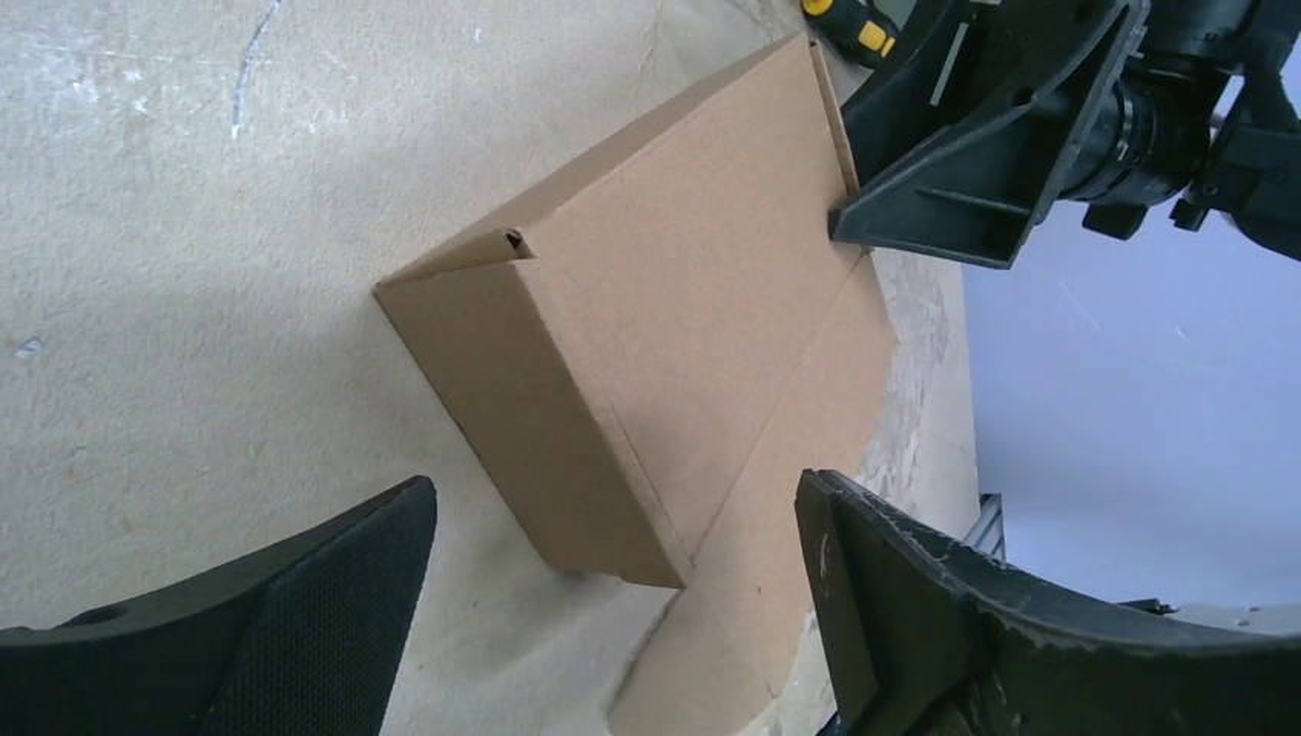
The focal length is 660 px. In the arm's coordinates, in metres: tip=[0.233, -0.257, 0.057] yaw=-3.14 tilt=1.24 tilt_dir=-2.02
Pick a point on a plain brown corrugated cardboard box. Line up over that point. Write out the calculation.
Plain brown corrugated cardboard box: at (643, 325)
Going straight down, the gripper lands at: (614, 481)
Error right in the image ≈ 0.001 m
Error up in the image ≈ 0.036 m
Image right, in the arm's axes = (cos(yaw), sin(yaw)) = (cos(-3.14), sin(-3.14)) = (-1.000, -0.002)
Image up, in the arm's axes = (-sin(yaw), cos(yaw)) = (0.002, -1.000)
Move = error right * image right + error up * image up = 0.001 * (-1.000, -0.002) + 0.036 * (0.002, -1.000) = (-0.001, -0.036) m
Target = tip + move = (0.233, -0.257) + (-0.001, -0.036) = (0.232, -0.293) m
Distance to move = sqrt((-0.001)^2 + (-0.036)^2) = 0.036 m
Lined up before the move (within 0.02 m)? 0.036 >= 0.02, so no
